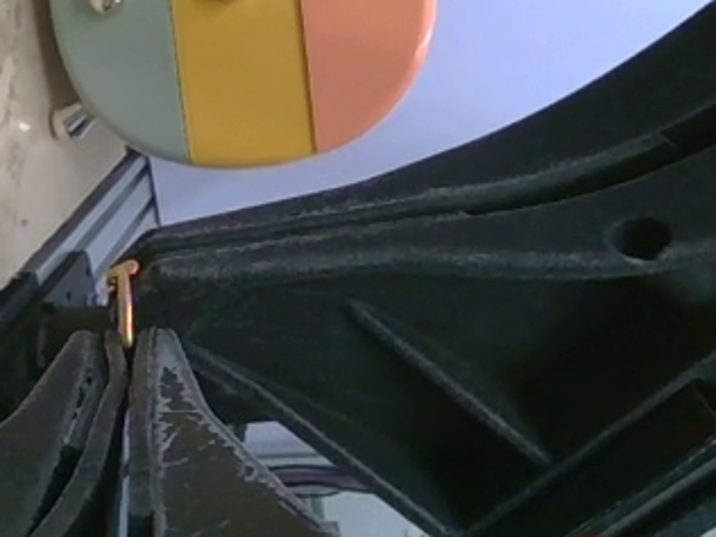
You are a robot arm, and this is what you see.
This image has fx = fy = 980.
Is point (576, 50) less than 1.4 metres out from the lens? True or false?
True.
Is point (508, 16) less than 1.4 metres out from the lens? True or false?
True.
Is point (134, 10) less than 1 metre out from the lens? True or false?
True.
Is point (481, 184) less than 0.08 metres out from the lens? True or false?
False.
Is point (655, 415) less than 0.09 metres out from the lens? True or false?
False.
Is point (245, 350) less than 0.2 metres out from the lens? True or false?
True.
